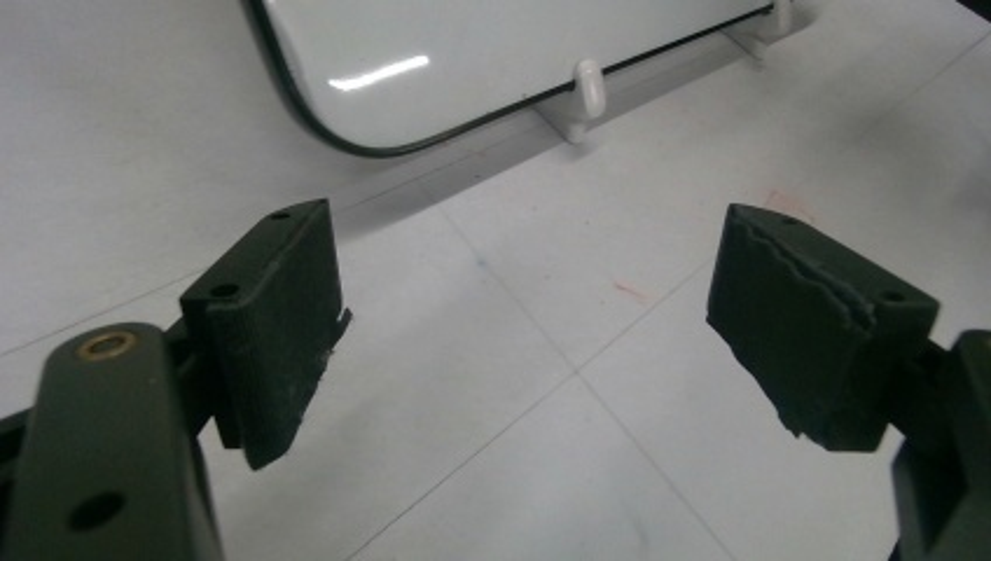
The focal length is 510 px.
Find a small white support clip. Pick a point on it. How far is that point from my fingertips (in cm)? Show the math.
Where the fingertips would meet: at (518, 258), depth ≈ 10.8 cm
Small white support clip: at (573, 108), depth ≈ 21.2 cm
Ahead = object depth − fingertip depth = 21.2 − 10.8 = 10.4 cm
Right of the fingertips ≈ 2.8 cm
Down from the fingertips ≈ -6.7 cm
Total distance = √(ahead² + right² + down²) = √(10.4² + 2.8² + (-6.7)²) = 12.7 cm
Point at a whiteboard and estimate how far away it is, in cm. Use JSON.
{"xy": [400, 71], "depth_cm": 15.6}
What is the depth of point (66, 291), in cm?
14.1
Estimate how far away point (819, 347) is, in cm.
7.8
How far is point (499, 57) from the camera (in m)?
0.178
